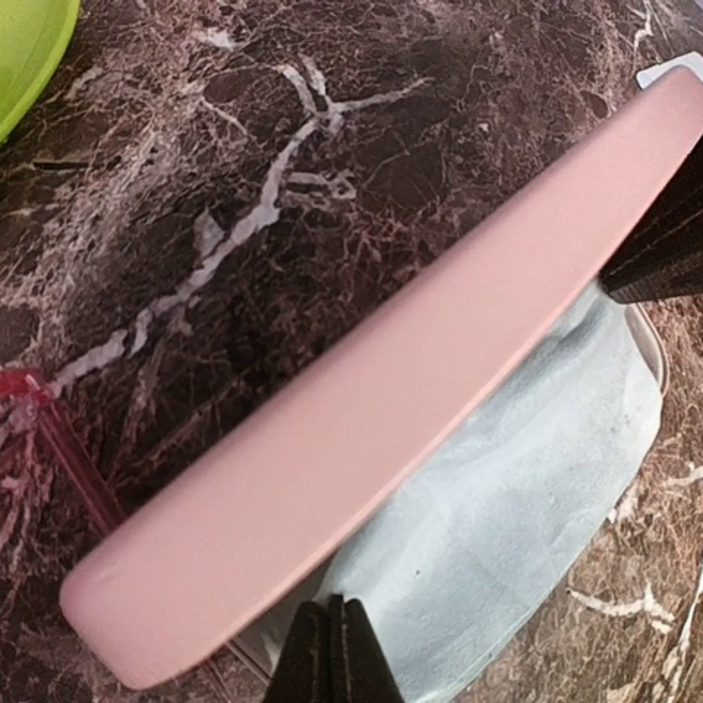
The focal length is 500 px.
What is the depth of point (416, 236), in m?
0.15
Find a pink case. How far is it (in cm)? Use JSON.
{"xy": [265, 506], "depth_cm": 5.4}
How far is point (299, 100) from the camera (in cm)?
14.7
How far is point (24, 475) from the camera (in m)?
0.11
